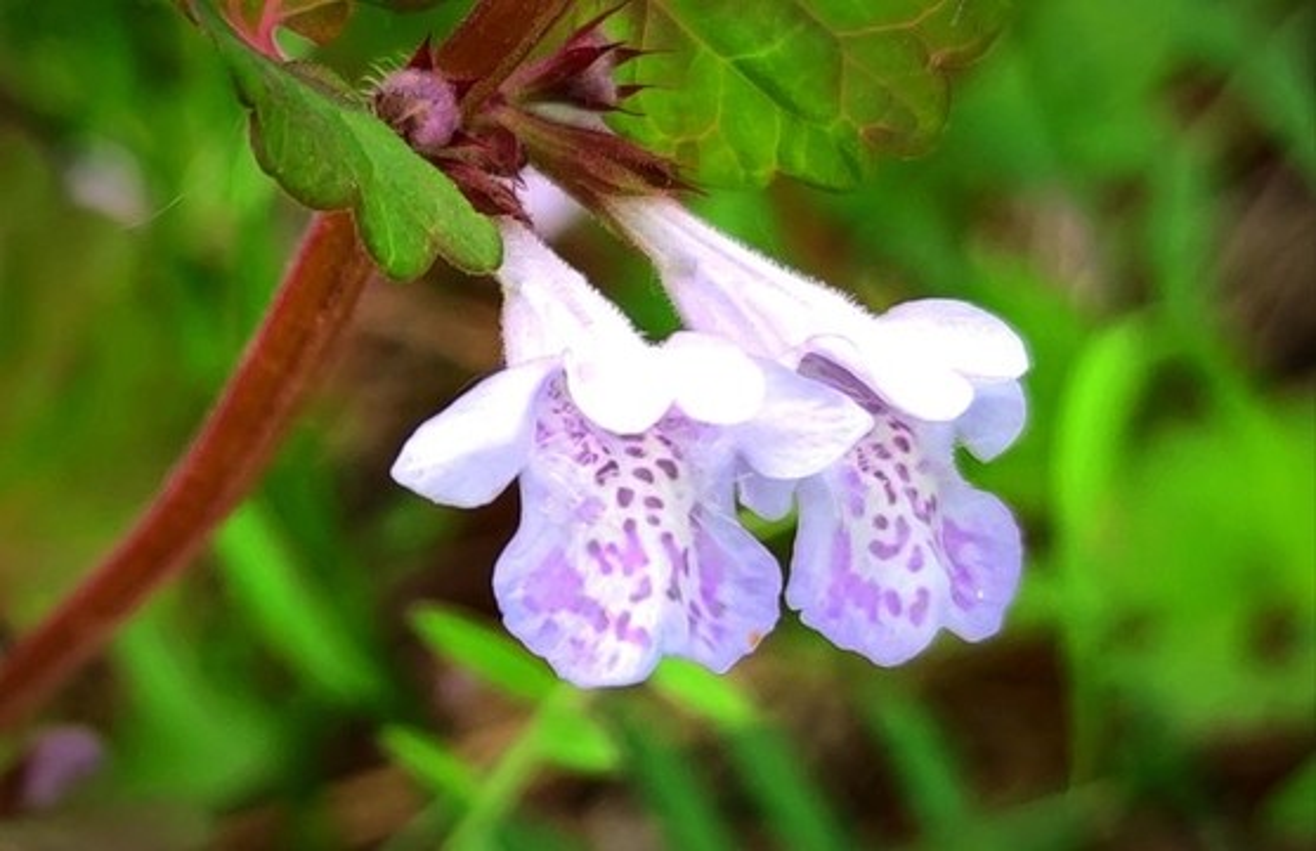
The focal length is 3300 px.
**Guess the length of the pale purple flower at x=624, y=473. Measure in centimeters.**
1.8

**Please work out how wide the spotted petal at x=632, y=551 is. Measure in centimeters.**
1.0

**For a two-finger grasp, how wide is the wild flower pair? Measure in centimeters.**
2.2

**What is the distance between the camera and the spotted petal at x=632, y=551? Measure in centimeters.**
11.9

